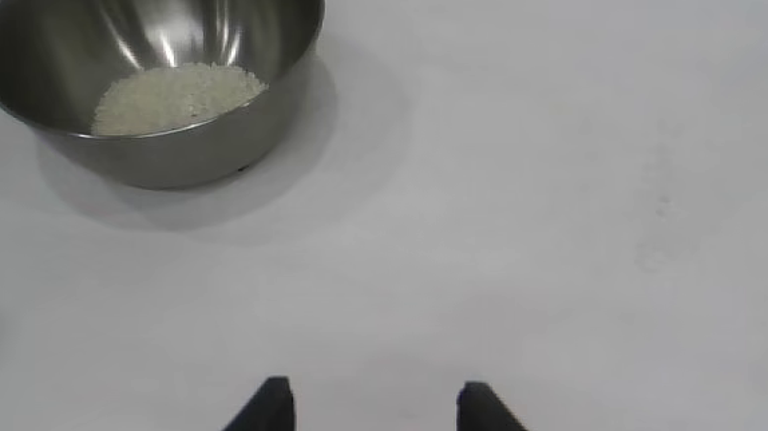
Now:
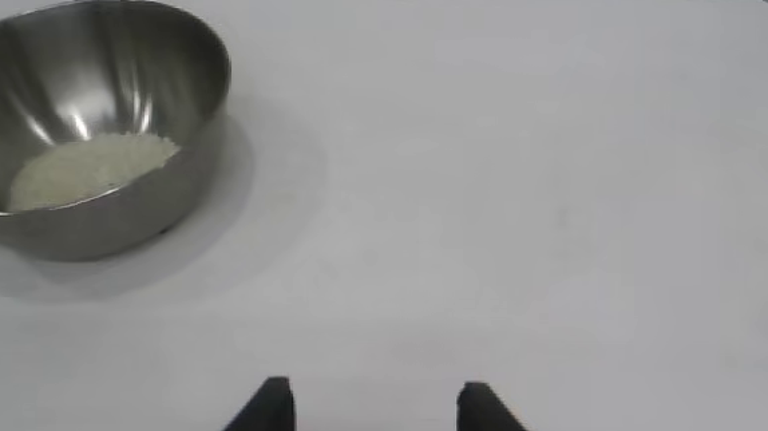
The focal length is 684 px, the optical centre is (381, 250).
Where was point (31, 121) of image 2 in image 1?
[120, 42]
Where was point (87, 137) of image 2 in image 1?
[174, 64]
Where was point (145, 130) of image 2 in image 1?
[231, 63]
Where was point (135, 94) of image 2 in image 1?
[225, 24]
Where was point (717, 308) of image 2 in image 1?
out of view
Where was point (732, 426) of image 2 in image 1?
out of view
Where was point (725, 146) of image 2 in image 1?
out of view
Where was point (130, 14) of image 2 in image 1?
out of view
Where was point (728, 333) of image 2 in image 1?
out of view
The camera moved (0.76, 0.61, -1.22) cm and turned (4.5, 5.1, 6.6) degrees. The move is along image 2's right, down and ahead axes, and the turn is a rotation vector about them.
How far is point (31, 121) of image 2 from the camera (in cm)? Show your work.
Same point in image 1: (120, 42)
Lens distortion: small
Corrected for the turn = (120, 42) rotated by (-4.5, -5.1, -6.6) degrees = (34, 128)
Disparity in y = 128 - 121 = 7 px, too small to triangulate
Depth ~ 40.0 cm
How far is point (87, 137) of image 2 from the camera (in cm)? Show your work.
Same point in image 1: (174, 64)
Lens distortion: small
Corrected for the turn = (174, 64) rotated by (-4.5, -5.1, -6.6) degrees = (92, 144)
Disparity in y = 144 - 137 = 7 px, too small to triangulate
Depth ~ 41.0 cm
